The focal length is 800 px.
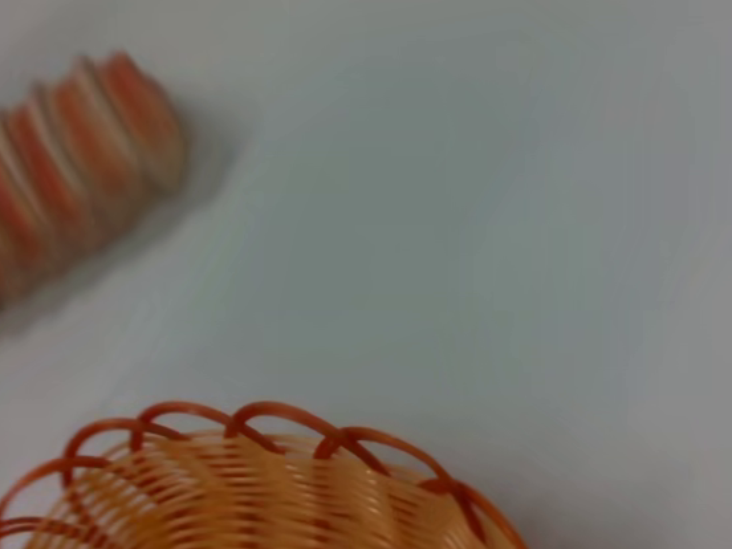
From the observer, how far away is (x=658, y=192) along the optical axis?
0.967ft

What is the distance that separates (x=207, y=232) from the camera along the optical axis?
348 millimetres

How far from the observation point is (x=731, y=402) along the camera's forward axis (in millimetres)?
261

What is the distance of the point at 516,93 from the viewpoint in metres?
0.327

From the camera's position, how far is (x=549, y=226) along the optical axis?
0.994ft

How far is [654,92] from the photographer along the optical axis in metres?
0.308

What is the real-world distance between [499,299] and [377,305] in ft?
0.154

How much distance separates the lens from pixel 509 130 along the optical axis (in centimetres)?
32.2

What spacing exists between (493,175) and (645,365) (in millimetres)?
93

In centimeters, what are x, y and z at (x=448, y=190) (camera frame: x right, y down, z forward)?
(3.3, -3.4, 32.1)

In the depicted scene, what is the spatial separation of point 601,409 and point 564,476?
26 millimetres

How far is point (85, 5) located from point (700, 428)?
0.354m

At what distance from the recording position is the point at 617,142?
1.002 ft

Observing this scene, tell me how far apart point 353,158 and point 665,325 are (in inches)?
5.60

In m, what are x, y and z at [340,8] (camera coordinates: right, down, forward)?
(-0.012, -0.123, 0.377)

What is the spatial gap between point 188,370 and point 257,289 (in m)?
0.043

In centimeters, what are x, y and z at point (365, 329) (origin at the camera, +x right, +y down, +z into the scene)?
(0.0, 2.1, 30.8)

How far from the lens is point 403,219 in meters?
0.322
